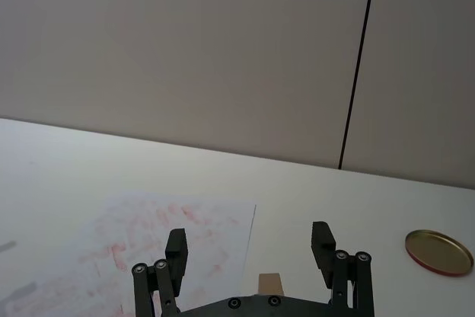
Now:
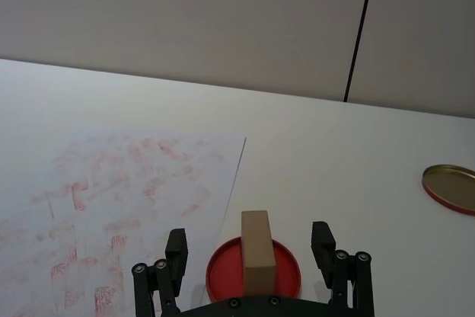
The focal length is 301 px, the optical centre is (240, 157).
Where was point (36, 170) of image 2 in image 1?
[80, 232]
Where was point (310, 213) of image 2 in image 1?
[313, 274]
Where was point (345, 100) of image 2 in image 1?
[339, 167]
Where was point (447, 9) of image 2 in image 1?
[418, 101]
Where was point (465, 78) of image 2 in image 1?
[439, 154]
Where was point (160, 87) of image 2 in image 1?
[179, 153]
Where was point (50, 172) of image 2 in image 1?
[93, 234]
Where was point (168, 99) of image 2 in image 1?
[187, 165]
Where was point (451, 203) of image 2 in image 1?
[429, 266]
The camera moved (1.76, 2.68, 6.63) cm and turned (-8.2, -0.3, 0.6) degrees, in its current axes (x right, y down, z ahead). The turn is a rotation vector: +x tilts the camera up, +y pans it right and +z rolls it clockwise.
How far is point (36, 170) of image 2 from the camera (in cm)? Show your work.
In image 1: (80, 232)
Lens distortion: small
Corrected for the turn = (80, 232) rotated by (8.2, 0.3, -0.6) degrees = (87, 189)
Disparity in x = 87 - 36 = 51 px
Pixels from centre = 87 - 240 = -153 px
Depth = (focal length · move right - pixels from centre · move ahead) / disparity = (301 · 1.76 - (-153) · 6.63) / 51 = (529.76 - (-1014.39)) / 51 = 1544.15 / 51 = 30.3 cm
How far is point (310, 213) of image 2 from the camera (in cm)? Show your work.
In image 1: (313, 274)
Lens distortion: small
Corrected for the turn = (313, 274) rotated by (8.2, 0.3, -0.6) degrees = (312, 226)
Disparity in y = 226 - 213 = 13 px
Pixels from centre = 226 - 157 = 69 px
Depth = (focal length · move down - pixels from centre · move ahead) / disparity = (301 · 2.68 - 69 · 6.63) / 13 = (806.68 - 457.47) / 13 = 349.21 / 13 = 26.9 cm
